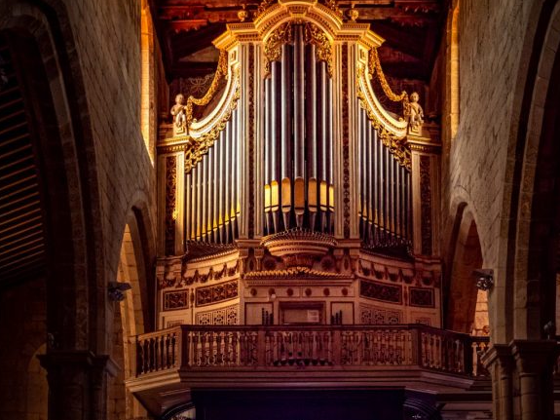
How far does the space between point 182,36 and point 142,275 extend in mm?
4972

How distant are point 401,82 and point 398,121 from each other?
197 centimetres

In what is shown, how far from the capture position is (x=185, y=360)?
66.2 ft

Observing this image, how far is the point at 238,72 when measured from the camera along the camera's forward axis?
75.2 ft

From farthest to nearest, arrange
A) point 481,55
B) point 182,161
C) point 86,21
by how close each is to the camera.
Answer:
1. point 182,161
2. point 481,55
3. point 86,21

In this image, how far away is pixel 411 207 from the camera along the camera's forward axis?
22.6 meters

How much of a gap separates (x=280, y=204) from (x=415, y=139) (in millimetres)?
2787

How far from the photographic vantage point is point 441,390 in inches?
818

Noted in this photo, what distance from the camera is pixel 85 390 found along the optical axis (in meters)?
16.5

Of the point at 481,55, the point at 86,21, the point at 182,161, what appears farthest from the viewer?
the point at 182,161

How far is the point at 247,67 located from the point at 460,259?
4908 mm

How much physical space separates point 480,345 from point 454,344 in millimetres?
610

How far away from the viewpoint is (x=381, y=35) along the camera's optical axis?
24.6 m

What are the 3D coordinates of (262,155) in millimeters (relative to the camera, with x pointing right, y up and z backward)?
(-294, 916, -22223)

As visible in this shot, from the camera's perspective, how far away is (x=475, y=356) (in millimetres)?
21307

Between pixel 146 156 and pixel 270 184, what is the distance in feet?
6.87

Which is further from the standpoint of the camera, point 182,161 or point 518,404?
point 182,161

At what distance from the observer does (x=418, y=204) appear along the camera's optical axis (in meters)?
22.5

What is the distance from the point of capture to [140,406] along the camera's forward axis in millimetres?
21941

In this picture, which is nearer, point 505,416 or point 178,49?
point 505,416

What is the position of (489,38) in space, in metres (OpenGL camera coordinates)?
(2.87, 2.35, -18.12)

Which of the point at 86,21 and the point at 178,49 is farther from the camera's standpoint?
the point at 178,49

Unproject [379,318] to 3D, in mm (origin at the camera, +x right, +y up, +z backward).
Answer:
(1629, -1773, -21670)
